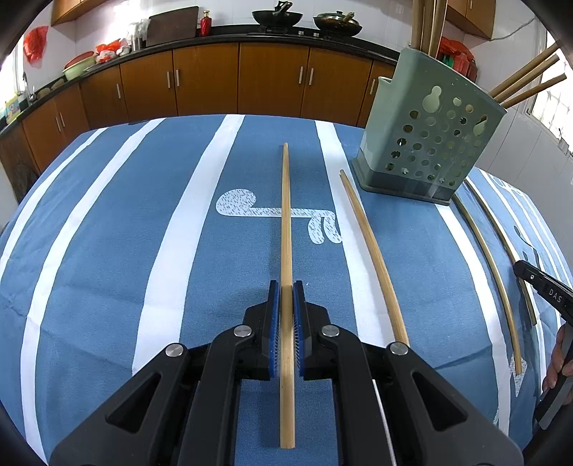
- How far does the camera sit from the spot at [139, 83]? Report lengths in inches. A rough figure will do.
= 34
- From where this photo was taken, how far away is the spot at [453, 138]? Report lengths in inches. A rough figure will do.
= 6
- Depth of the spot at [276, 77] minus depth of the spot at [433, 153]? Report lengths in inches. A rough figure will do.
= 33
- Quick one: depth of the spot at [243, 276]? Report lengths in inches. A rough figure will do.
= 5
